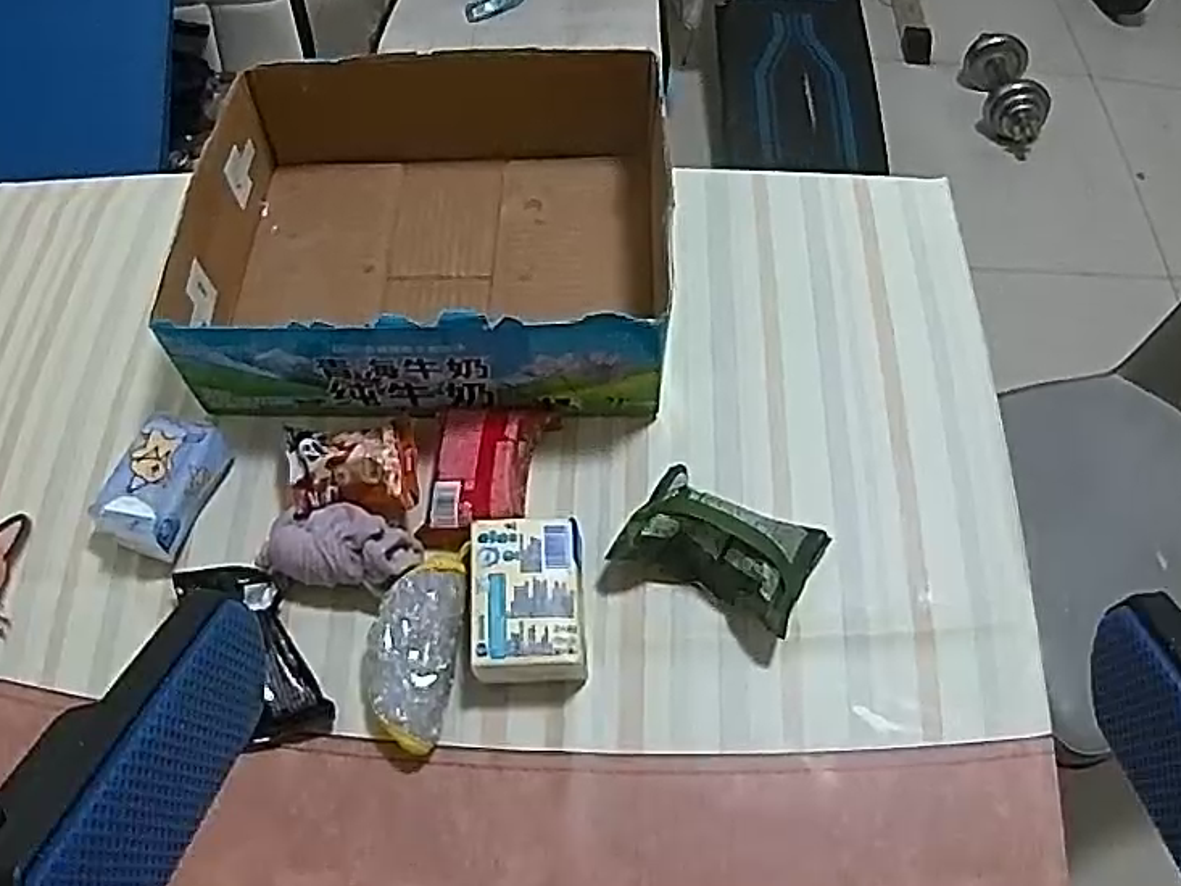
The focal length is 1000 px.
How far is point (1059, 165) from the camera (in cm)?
176.4
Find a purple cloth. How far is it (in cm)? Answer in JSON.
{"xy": [340, 546], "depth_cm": 53.5}
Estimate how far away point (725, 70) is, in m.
1.68
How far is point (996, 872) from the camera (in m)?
0.48
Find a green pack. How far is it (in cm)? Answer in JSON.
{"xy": [719, 546], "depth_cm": 55.8}
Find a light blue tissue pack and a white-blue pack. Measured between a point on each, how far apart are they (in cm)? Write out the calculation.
Light blue tissue pack: pixel (158, 487), depth ≈ 55.7 cm
White-blue pack: pixel (529, 600), depth ≈ 52.7 cm
Difference across the image ≈ 25.1 cm
Depth difference = 55.7 - 52.7 = 3.0 cm
Total distance = √(difference across the image² + depth difference²) = √(25.1² + 3.0²) = 25.3 cm
